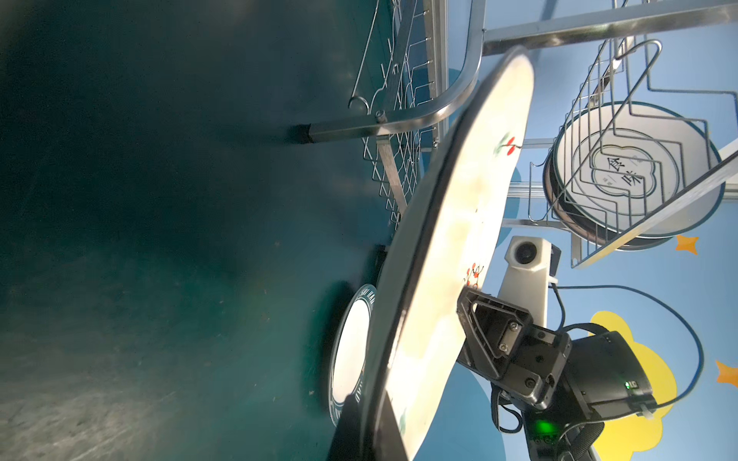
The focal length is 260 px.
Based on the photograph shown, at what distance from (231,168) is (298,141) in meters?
0.079

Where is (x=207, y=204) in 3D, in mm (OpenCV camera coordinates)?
(-96, -26, 158)

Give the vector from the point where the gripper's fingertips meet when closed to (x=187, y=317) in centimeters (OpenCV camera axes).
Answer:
(-10.6, -1.3, 6.0)

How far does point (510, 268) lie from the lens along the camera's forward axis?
0.253 meters

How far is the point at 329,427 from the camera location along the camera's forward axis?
0.377m

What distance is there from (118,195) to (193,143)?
0.046m

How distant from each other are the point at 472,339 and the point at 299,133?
0.216m

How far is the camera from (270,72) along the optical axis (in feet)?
0.629

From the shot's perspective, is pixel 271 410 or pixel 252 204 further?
pixel 271 410

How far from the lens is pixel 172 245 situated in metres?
0.142

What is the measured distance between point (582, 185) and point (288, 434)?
476 mm

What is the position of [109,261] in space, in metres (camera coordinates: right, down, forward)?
(-0.116, 0.004, 0.117)

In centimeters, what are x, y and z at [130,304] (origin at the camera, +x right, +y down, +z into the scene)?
(-11.5, 2.4, 12.7)

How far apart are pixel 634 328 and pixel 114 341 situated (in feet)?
3.249

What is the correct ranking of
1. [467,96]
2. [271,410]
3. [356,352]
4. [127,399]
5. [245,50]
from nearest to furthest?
[127,399], [245,50], [467,96], [271,410], [356,352]

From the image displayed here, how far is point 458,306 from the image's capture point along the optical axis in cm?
17.8

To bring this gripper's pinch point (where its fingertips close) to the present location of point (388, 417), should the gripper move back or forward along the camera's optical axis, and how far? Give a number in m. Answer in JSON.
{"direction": "back", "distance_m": 0.029}

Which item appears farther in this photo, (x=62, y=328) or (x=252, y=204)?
(x=252, y=204)

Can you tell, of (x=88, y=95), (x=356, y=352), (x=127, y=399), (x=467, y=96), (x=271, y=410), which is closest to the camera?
(x=88, y=95)

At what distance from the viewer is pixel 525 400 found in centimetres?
20.2

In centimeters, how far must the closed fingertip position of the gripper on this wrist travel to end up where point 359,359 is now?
36.0

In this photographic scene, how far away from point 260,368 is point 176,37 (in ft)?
0.710

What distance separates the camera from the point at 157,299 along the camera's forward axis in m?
0.138

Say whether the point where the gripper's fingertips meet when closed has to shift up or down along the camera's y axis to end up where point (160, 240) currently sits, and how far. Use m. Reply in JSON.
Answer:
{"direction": "up", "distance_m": 0.056}

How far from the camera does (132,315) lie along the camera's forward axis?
12.8 centimetres

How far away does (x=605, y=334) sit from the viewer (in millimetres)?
254

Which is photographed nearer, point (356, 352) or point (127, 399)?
point (127, 399)
